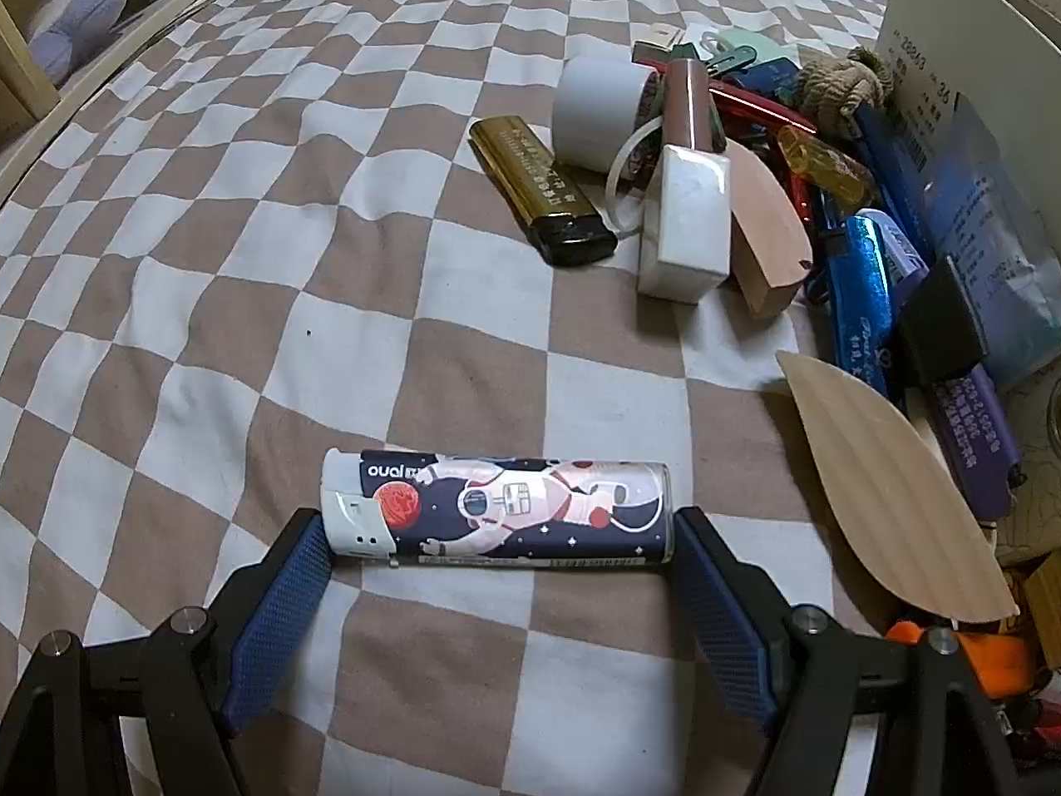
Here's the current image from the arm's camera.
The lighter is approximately 0.023 meters in width.
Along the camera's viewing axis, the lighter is 0.106 meters out.
